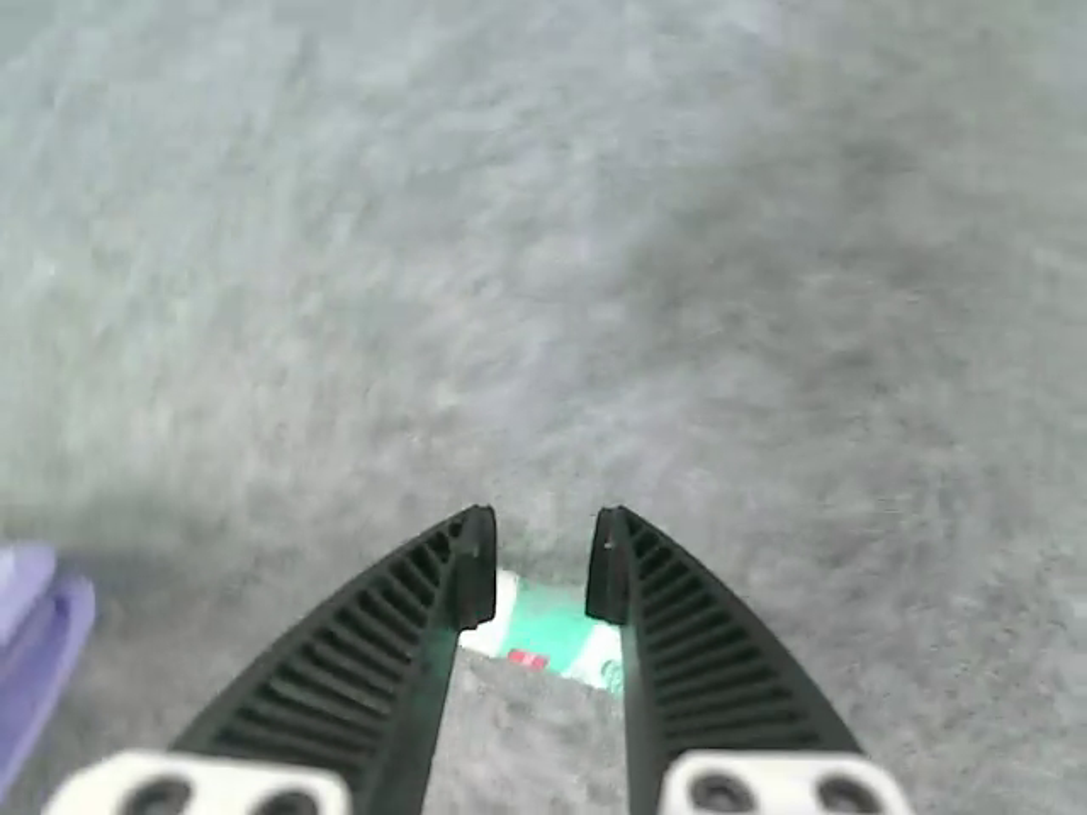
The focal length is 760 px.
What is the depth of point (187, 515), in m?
0.197
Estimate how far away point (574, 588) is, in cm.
19.5
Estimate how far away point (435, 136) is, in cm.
19.2
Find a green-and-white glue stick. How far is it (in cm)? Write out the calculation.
Position in the image: (540, 629)
Edges: (539, 668), (565, 591)
Span in pixels = √((565 − 539)² + (668 − 591)²) = 81 px
Real span ≈ 2.0 cm
Depth = focal length × real span / span in pixels = 760 × 2.0 / 81 = 18.8 cm
